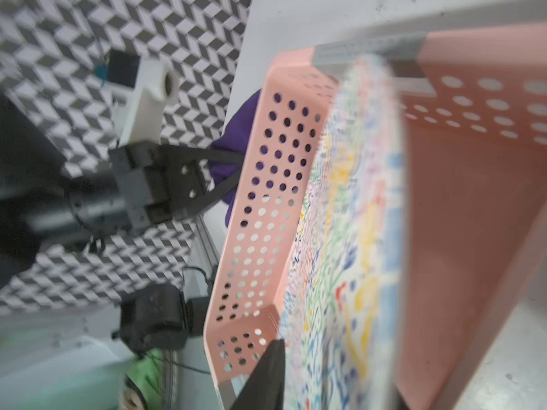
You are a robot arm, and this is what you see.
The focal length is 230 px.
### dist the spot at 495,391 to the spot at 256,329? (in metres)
About 0.220 metres.

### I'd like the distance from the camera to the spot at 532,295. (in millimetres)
Roughly 106 millimetres from the viewpoint.

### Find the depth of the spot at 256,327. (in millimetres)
Maybe 276 millimetres.

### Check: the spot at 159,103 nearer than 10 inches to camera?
Yep

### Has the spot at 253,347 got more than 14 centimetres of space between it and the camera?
Yep

